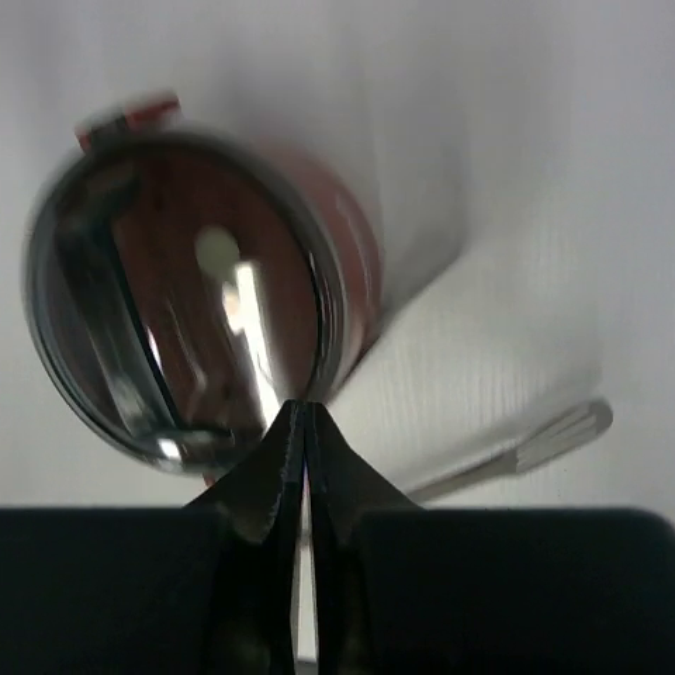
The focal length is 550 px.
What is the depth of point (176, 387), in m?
0.21
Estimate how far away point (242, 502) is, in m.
0.08
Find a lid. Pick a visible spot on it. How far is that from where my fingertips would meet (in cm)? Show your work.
Where the fingertips would meet: at (304, 415), depth: about 14.9 cm
Lid: at (179, 303), depth: about 20.7 cm
Ahead = object depth - fingertip depth = 20.7 - 14.9 = 5.8 cm
Right of the fingertips: about -4.8 cm
Down from the fingertips: about -3.5 cm
Distance = sqrt(ahead^2 + right^2 + down^2) = sqrt(5.8^2 + (-4.8)^2 + (-3.5)^2) = 8.3 cm
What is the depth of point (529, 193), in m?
0.27
